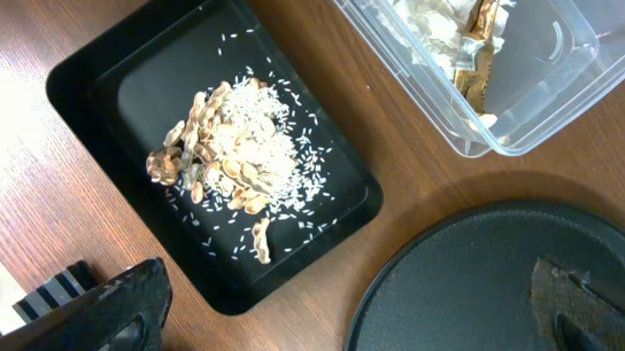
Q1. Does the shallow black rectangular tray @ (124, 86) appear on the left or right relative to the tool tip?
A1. left

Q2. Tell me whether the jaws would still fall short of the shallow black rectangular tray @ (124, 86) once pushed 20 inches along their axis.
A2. no

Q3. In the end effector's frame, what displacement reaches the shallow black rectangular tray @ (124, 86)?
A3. left by 8.7 inches, down by 1.4 inches and forward by 10.8 inches

